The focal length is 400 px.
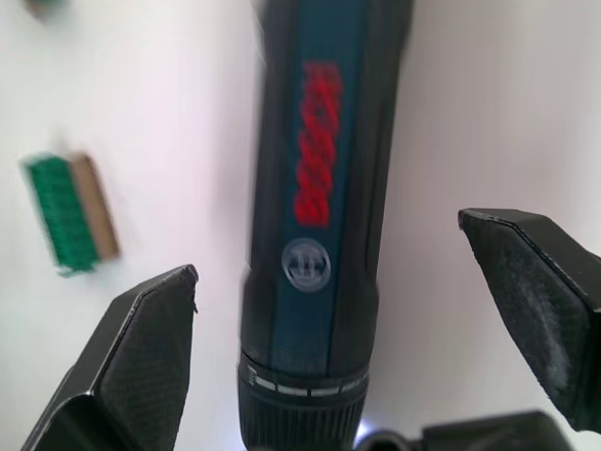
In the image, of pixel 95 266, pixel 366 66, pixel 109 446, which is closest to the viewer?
pixel 109 446

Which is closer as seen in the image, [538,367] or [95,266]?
[538,367]

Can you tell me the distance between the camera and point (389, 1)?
0.085 m

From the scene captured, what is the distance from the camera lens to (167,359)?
0.083 metres

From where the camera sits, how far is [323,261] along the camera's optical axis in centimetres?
9.4

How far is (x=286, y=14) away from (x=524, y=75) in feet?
0.195

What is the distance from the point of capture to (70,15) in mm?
139

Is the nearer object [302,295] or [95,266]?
[302,295]

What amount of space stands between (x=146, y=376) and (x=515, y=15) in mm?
114

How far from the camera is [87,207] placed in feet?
0.475

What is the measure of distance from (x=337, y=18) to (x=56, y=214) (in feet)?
0.381

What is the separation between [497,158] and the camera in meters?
0.100

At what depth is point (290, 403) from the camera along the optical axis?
0.100 meters

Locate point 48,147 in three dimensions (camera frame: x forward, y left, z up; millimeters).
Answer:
(147, 93, 29)

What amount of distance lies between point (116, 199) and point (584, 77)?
0.143m

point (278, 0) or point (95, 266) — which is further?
point (95, 266)

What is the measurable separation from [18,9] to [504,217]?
0.583ft

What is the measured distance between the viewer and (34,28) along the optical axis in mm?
145

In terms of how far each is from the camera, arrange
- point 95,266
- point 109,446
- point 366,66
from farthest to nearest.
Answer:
1. point 95,266
2. point 366,66
3. point 109,446

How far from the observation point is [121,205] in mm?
141

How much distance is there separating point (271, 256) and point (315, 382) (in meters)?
0.034

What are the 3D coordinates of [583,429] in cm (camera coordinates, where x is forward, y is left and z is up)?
(6.6, -4.7, -3.4)

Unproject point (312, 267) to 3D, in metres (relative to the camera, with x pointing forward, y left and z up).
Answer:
(0.095, -0.003, -0.010)
